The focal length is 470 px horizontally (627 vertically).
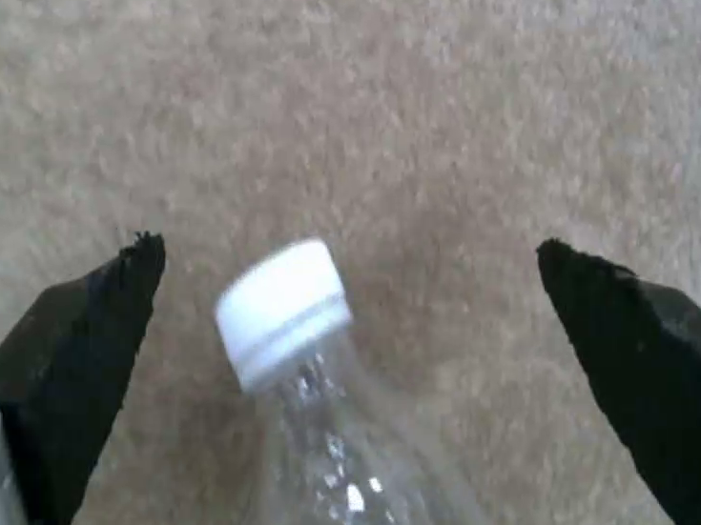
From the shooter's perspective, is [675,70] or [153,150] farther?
[675,70]

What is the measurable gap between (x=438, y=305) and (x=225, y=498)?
80 mm

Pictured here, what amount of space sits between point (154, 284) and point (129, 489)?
0.04 metres

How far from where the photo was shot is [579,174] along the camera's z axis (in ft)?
0.60

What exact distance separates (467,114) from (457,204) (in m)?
0.03

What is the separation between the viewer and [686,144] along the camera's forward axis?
0.20 meters

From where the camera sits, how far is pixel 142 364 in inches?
4.97

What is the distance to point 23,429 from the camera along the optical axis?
0.220ft

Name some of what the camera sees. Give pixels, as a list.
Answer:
- clear bottle [306, 367]

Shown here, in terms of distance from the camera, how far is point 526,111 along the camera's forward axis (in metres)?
0.18

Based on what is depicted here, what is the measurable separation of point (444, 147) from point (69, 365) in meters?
0.13

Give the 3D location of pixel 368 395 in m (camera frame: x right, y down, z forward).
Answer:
(0.005, 0.030, 0.140)

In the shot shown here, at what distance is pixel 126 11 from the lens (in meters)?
0.14

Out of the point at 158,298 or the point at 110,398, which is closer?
the point at 110,398

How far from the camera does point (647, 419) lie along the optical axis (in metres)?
0.09

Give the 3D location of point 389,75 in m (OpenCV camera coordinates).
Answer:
(0.013, -0.049, 0.164)

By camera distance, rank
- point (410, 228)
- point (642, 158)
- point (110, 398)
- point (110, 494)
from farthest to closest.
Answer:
point (642, 158) > point (410, 228) > point (110, 494) > point (110, 398)

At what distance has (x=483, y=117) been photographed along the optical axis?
0.17m
